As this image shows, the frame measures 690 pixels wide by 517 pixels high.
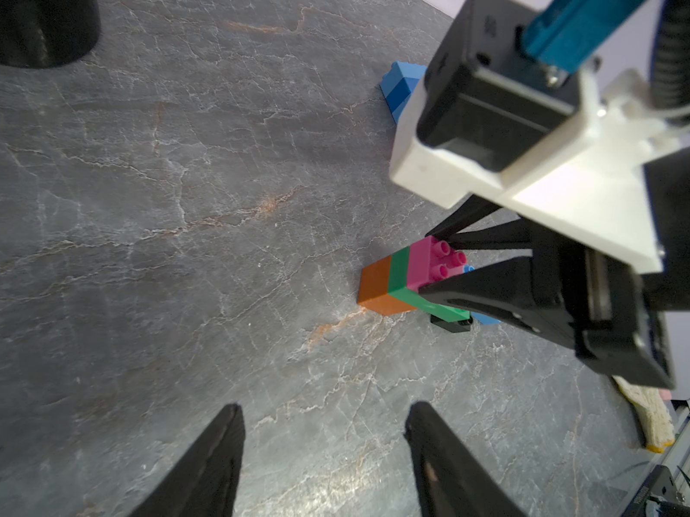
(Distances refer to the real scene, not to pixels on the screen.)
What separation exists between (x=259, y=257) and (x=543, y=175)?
0.173 meters

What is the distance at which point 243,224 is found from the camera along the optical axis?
0.685 ft

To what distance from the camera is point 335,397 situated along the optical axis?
0.213 metres

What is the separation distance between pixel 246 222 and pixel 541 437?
1.196 ft

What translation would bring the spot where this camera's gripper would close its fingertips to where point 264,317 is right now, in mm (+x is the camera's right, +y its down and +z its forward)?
(-49, -11, 104)

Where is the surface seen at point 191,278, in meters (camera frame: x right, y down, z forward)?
(-0.099, 0.012, 0.180)

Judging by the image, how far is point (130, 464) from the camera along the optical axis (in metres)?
0.141

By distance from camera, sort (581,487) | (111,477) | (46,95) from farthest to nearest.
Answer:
(581,487) > (46,95) > (111,477)

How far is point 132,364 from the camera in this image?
15.2cm

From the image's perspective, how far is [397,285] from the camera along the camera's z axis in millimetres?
209

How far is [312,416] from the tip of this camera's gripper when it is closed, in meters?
0.118

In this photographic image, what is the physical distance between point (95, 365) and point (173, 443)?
57mm

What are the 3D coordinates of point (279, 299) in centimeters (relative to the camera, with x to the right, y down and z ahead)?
(-4.8, 2.8, 20.9)

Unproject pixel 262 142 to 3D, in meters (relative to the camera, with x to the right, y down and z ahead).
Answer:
(-0.070, -0.091, 0.238)

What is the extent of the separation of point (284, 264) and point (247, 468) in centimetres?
12.4

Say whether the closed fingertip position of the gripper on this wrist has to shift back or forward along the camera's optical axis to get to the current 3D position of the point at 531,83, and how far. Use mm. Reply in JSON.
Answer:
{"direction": "back", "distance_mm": 23}

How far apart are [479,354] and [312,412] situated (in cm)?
19.4

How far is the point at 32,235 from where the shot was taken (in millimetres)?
142

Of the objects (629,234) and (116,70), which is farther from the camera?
(116,70)

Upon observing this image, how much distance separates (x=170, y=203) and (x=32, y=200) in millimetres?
68

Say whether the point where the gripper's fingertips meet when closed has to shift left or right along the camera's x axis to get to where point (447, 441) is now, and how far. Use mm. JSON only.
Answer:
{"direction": "right", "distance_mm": 33}

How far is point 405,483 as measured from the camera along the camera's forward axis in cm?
22.5

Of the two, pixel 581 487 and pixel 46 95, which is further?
pixel 581 487

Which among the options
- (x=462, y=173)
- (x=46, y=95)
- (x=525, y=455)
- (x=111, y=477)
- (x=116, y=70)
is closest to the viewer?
(x=462, y=173)

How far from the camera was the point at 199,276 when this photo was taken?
0.183 meters

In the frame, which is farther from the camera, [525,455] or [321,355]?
[525,455]

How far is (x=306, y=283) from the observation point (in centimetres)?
22.5
